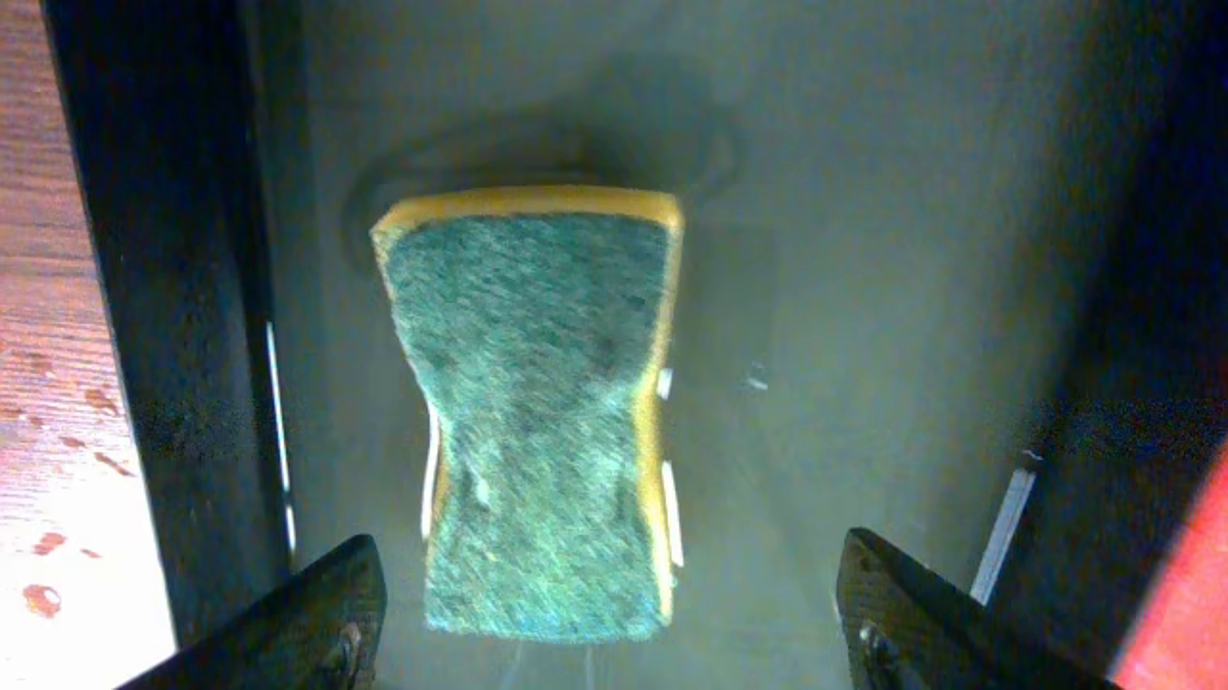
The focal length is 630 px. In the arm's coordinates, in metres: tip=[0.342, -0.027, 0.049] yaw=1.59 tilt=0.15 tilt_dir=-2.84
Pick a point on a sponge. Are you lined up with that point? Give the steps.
Sponge: pixel (530, 269)
Going straight down, the gripper lands at: (617, 475)
Gap right in the image: about -0.015 m
Gap up in the image: about 0.041 m
Image right, in the arm's axes = (cos(yaw), sin(yaw)) = (cos(1.59), sin(1.59)) = (-0.019, 1.000)
Image up, in the arm's axes = (-sin(yaw), cos(yaw)) = (-1.000, -0.019)
Move = gap right * image right + gap up * image up = -0.015 * (-0.019, 1.000) + 0.041 * (-1.000, -0.019) = (-0.041, -0.016) m
Target = tip + move = (0.342, -0.027) + (-0.041, -0.016) = (0.301, -0.043) m
Distance to move = sqrt((-0.041)^2 + (-0.016)^2) = 0.044 m
Lined up (within 0.02 m)? 0.044 >= 0.02, so no
